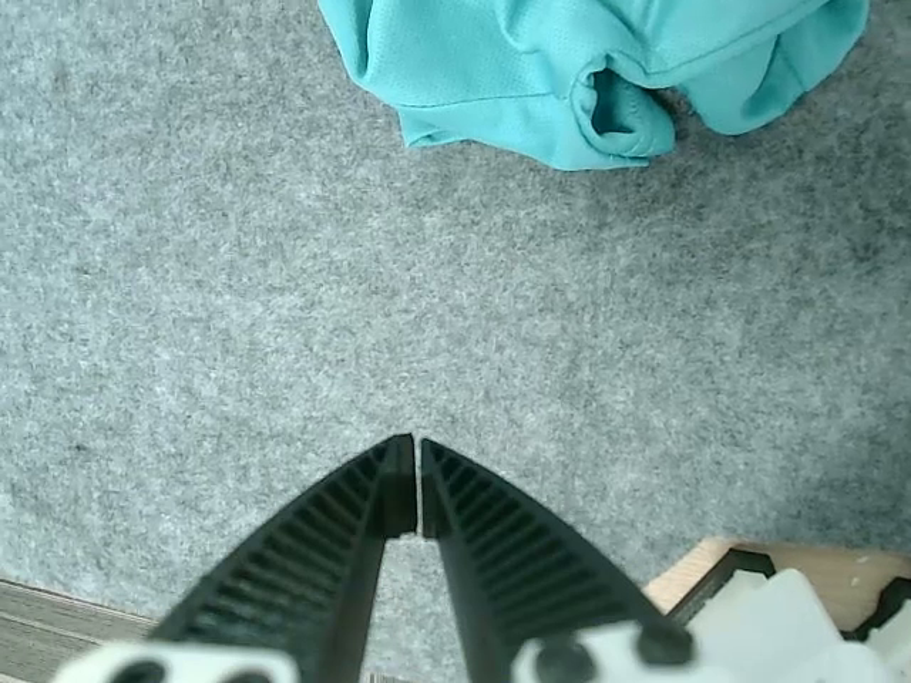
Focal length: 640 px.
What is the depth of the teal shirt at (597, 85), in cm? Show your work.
Physical size ~ 13.8 cm
Edge pixels: (359, 85), (814, 85)
Size in pixels = 814 - 359 = 455 px
Depth = focal length * physical size / size in pixels = 640 * 13.8 / 455 = 19.4 cm
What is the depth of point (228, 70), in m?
0.248
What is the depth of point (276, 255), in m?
0.256
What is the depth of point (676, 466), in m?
0.231
